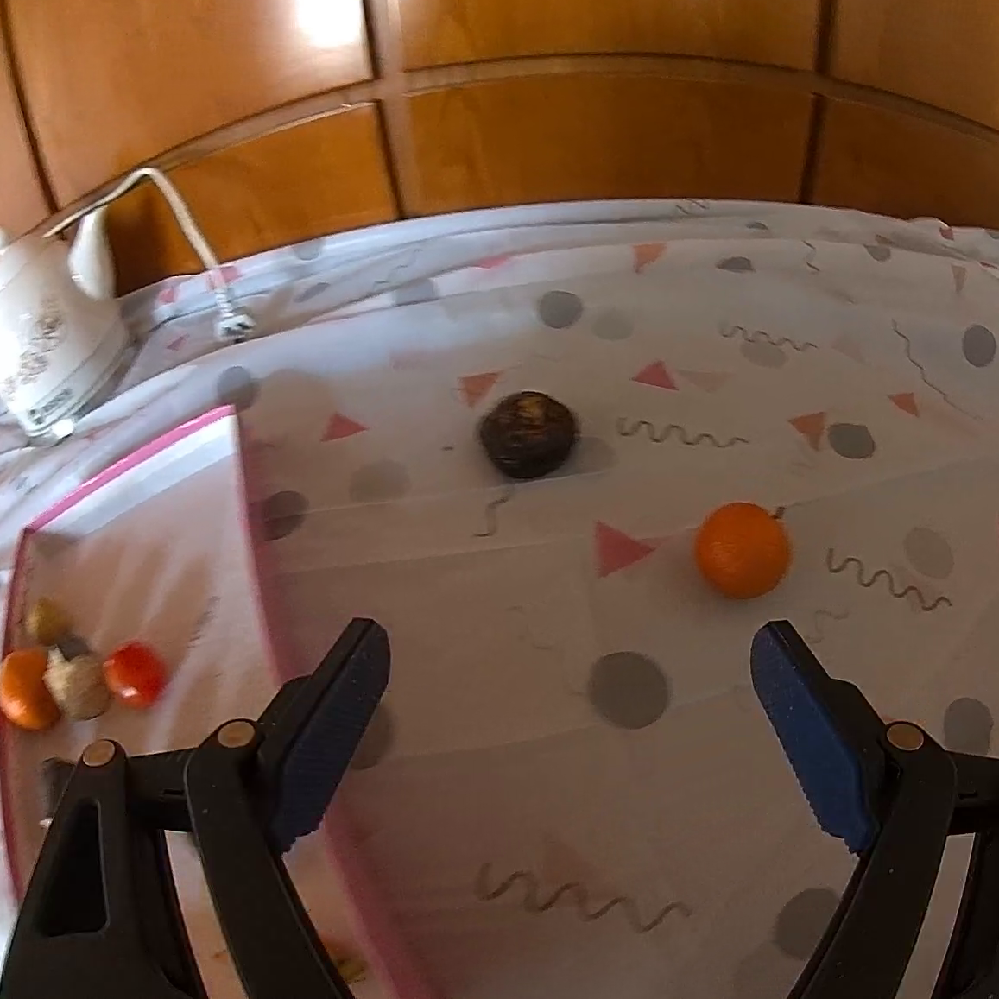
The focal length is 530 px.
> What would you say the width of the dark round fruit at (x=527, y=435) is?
1.8 in
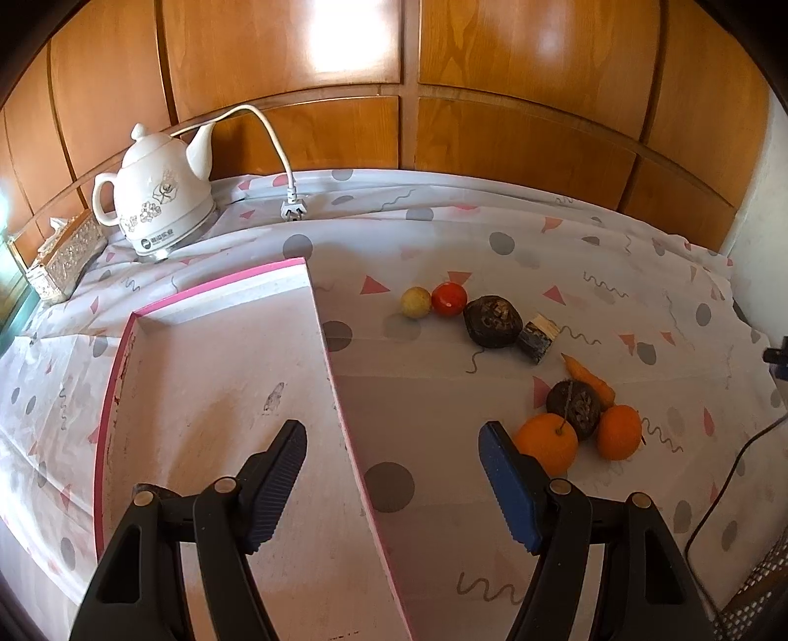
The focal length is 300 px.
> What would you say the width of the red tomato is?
1.1 in
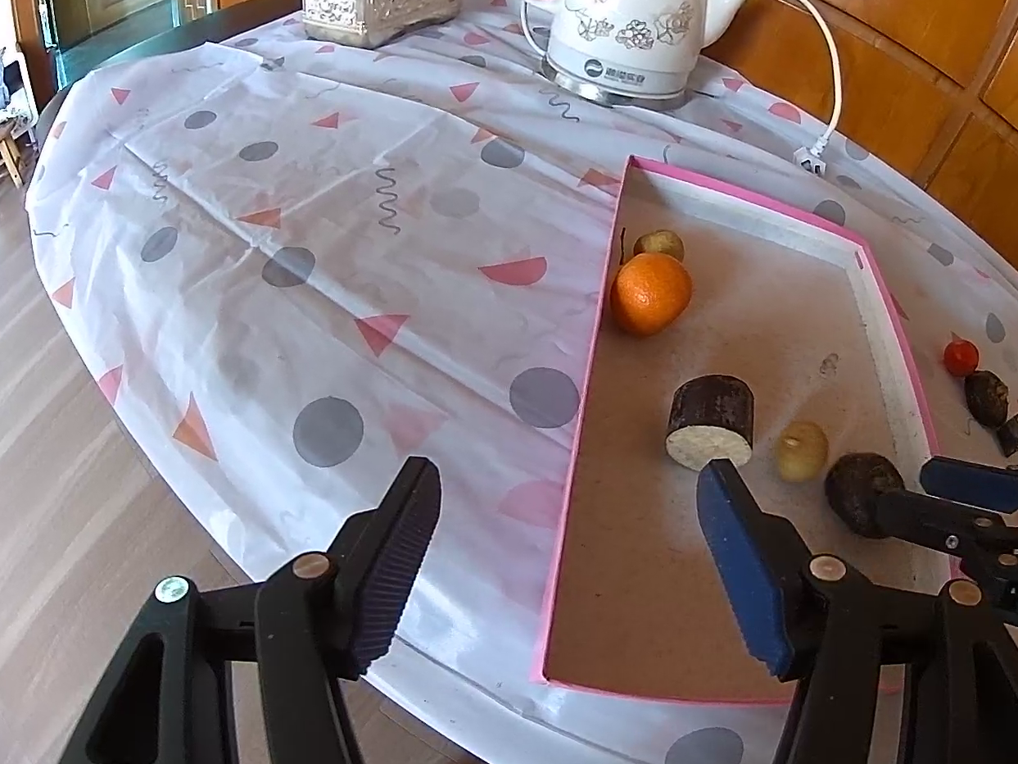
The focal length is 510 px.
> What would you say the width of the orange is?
1.6 in
